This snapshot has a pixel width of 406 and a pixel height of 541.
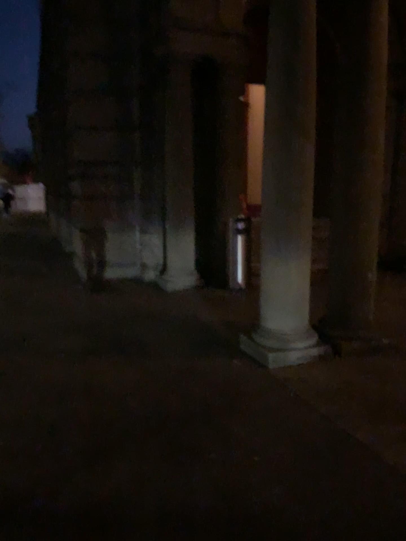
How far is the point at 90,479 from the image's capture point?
7.43 feet

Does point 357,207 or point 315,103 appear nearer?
point 315,103

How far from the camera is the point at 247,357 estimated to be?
151 inches

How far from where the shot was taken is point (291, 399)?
3.06 meters

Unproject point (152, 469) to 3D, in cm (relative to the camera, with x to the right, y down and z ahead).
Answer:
(-26, 105, 234)

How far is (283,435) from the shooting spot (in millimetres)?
2617

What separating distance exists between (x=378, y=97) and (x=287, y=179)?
1.02 m

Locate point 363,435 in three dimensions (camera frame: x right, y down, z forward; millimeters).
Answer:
(922, 975, 2588)

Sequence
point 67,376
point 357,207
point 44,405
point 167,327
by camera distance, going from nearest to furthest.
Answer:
point 44,405 < point 67,376 < point 357,207 < point 167,327

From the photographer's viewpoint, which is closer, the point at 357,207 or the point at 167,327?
the point at 357,207

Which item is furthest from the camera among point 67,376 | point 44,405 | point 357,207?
point 357,207

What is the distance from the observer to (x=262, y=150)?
3.59 m

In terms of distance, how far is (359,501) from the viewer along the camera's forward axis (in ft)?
6.78

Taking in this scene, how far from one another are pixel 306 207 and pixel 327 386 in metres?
1.38

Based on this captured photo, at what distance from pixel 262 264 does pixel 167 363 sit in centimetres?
114

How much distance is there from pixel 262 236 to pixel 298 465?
1.88 metres

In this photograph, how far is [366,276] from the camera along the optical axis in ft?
12.8

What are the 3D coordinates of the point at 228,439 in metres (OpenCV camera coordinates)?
(0.15, 1.00, 2.59)

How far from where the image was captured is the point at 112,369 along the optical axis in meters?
3.61

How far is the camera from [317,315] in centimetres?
405

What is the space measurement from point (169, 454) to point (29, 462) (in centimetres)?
74

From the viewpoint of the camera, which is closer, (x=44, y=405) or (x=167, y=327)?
(x=44, y=405)

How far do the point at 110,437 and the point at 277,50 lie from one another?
2.96m
